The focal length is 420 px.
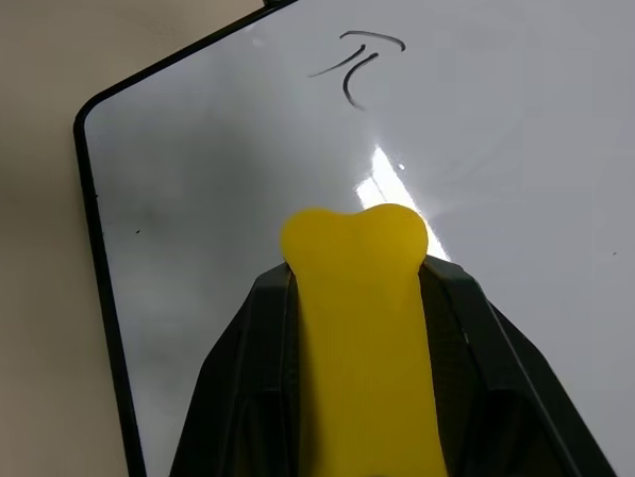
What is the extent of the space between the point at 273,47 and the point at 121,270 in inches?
3.66

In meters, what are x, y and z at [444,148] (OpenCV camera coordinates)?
(0.037, -0.026, 0.123)

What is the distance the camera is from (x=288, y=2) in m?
0.155

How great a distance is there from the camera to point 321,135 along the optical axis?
0.135 m

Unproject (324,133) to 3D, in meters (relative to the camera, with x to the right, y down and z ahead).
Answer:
(0.002, -0.034, 0.135)

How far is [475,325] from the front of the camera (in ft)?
0.229

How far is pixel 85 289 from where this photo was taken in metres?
0.135

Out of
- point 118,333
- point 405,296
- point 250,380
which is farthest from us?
point 118,333

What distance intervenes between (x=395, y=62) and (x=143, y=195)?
9.5cm

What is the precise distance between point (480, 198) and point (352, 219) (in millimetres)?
43

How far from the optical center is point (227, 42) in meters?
0.155

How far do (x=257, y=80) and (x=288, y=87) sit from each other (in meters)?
0.012

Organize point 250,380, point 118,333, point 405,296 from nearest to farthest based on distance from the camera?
point 250,380
point 405,296
point 118,333

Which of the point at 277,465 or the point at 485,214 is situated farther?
the point at 485,214

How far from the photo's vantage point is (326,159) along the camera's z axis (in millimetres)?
132

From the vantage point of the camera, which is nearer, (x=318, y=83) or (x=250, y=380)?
(x=250, y=380)

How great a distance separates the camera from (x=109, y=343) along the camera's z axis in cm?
12.5

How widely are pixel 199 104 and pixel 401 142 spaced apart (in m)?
0.073

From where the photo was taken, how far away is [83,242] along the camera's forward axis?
14.3 cm

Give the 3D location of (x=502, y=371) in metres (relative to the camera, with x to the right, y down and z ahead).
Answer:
(0.027, 0.020, 0.062)

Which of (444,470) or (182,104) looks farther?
(182,104)

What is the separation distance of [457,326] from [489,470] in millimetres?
23

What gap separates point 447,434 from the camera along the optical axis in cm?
7.4
